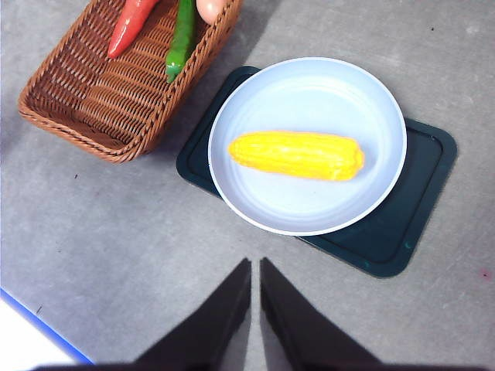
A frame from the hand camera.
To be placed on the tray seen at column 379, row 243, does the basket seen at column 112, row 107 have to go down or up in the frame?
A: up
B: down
B
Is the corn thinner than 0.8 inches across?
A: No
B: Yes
A
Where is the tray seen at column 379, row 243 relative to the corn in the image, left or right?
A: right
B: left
A
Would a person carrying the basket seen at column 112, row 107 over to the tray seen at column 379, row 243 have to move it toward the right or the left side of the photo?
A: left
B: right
B
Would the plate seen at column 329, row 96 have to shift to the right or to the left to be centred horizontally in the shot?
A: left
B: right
A
